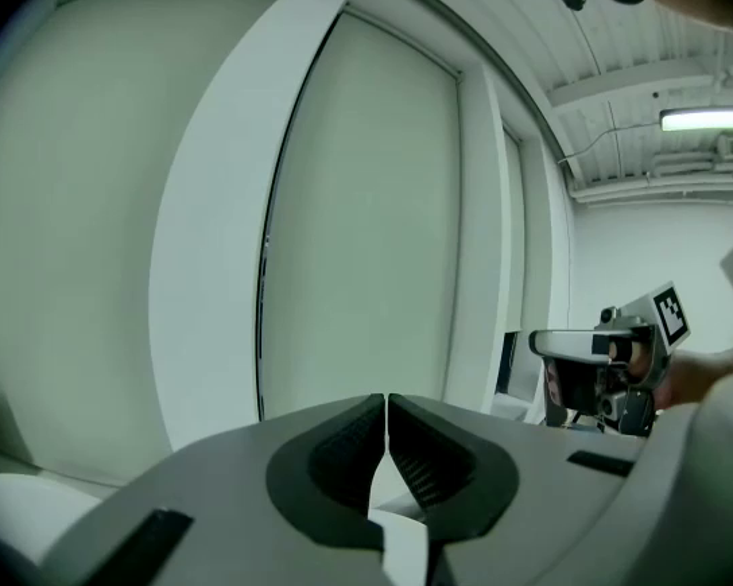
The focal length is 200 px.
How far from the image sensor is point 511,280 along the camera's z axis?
47.00 inches

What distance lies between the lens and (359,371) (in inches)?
27.24

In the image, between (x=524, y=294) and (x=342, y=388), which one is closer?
(x=342, y=388)

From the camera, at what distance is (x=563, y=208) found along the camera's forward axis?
141.0 cm

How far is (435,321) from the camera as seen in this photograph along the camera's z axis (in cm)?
85.3

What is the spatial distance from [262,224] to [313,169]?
1.017ft

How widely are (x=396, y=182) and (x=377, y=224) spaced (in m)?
0.203

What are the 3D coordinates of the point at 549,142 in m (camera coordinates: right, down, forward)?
(1.839, -1.569, 1.323)

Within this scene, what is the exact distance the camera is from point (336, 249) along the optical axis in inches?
25.05

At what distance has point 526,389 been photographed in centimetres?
121.1

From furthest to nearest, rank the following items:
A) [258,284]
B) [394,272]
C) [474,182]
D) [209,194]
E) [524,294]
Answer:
[524,294], [474,182], [394,272], [258,284], [209,194]

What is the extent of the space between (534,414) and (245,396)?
6.198 ft

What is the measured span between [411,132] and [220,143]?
77.4cm

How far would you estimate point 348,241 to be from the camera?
654 millimetres

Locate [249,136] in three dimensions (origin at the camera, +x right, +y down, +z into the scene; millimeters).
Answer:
(-255, -333, 345)

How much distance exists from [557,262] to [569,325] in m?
0.911

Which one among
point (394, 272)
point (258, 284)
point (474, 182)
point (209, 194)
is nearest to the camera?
point (209, 194)

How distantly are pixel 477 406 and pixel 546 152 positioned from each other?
2.160 metres

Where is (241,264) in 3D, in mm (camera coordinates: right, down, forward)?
(-245, -55, 368)

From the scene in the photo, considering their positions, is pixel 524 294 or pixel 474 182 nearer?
pixel 474 182

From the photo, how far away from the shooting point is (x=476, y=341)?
2.649ft

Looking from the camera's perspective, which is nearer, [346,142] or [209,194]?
[209,194]

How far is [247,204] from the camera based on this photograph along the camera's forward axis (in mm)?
362
